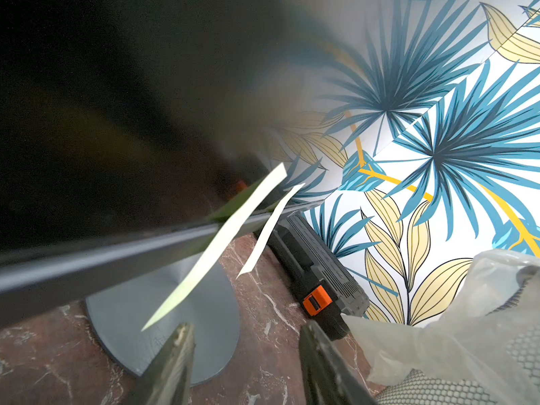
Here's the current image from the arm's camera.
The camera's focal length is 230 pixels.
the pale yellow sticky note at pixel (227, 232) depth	8.4 centimetres
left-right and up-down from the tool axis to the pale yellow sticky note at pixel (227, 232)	0.7 centimetres left; 4.0 centimetres up
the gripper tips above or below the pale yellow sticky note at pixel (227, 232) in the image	below
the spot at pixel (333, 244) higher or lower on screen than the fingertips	higher
